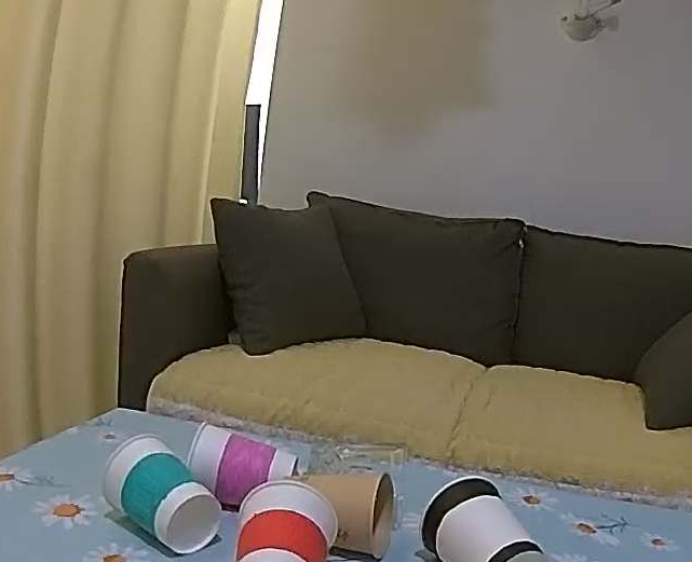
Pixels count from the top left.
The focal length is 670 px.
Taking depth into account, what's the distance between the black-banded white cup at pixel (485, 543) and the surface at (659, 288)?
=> Roughly 1111 mm.
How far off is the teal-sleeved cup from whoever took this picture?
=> Approximately 478 mm.
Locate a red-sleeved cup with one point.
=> (280, 553)
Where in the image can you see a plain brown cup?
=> (357, 510)
